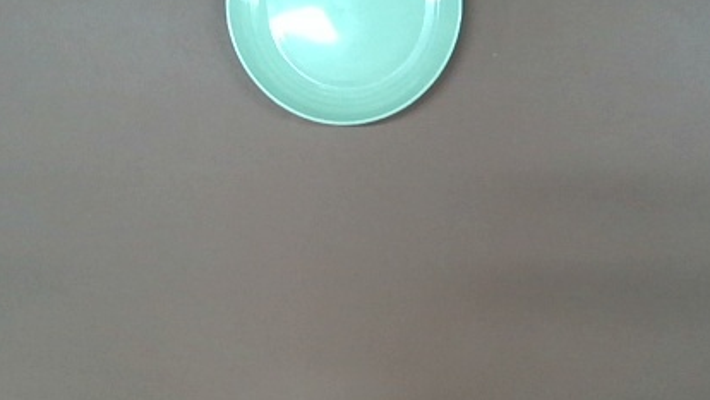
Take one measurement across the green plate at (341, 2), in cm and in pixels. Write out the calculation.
True span ≈ 19.9 cm
Edges: (227, 2), (462, 2)
Apparent span = 462 - 227 = 235 px
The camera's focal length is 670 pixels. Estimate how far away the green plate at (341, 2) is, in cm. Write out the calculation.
Distance from the camera = focal length × true span / apparent span = 670 × 19.9 / 235 = 56.7 cm
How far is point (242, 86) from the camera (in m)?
0.596
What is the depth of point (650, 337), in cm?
63.0
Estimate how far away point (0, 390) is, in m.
0.659
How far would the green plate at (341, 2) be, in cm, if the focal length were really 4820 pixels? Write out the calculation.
Distance from the camera = focal length × true span / apparent span = 4820 × 19.9 / 235 = 408.2 cm
